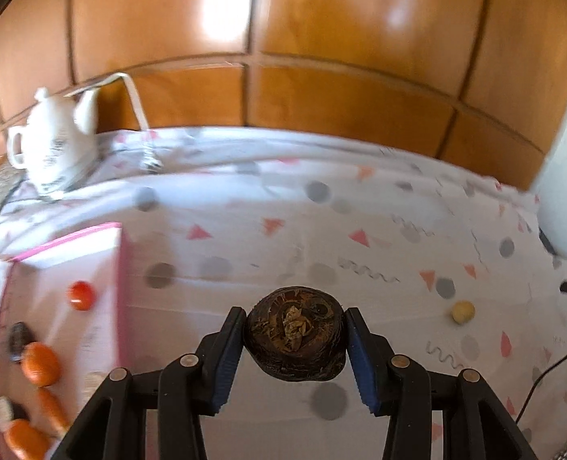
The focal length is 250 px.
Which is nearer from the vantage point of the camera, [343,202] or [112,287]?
[112,287]

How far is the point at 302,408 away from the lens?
0.15 meters

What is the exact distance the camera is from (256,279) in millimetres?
231

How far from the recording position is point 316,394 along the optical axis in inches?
6.15

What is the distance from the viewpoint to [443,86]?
1.081 feet

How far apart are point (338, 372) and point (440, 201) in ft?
1.14

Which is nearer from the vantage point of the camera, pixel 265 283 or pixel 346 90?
pixel 265 283

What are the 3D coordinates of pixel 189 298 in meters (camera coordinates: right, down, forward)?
(-0.085, 0.060, 0.206)

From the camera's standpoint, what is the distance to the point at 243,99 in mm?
385

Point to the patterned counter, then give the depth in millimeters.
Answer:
(376, 249), 277 millimeters

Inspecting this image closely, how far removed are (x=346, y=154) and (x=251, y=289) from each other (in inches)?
11.17

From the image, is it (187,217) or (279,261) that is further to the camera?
(187,217)

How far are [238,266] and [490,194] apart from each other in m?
0.52

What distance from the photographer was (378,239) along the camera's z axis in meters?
0.29

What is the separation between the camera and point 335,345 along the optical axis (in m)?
0.10

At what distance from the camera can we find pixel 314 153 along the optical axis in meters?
0.38

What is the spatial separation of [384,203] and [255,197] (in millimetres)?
179

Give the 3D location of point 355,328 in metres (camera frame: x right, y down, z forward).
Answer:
(0.028, 0.039, 0.090)
